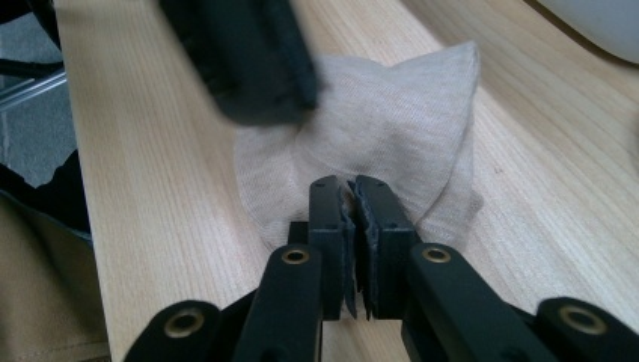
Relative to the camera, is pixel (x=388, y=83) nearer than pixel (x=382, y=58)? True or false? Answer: True
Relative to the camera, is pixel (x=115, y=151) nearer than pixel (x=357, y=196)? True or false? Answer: False
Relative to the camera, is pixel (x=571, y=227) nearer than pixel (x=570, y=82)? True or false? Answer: True
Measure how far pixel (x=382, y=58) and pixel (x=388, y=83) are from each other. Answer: Around 71 millimetres, point to point.
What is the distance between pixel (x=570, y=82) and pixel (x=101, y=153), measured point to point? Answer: Roughly 210 millimetres.
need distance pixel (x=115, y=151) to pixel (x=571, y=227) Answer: Estimated: 192 millimetres.
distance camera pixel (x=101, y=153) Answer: Somewhere near 156 millimetres.
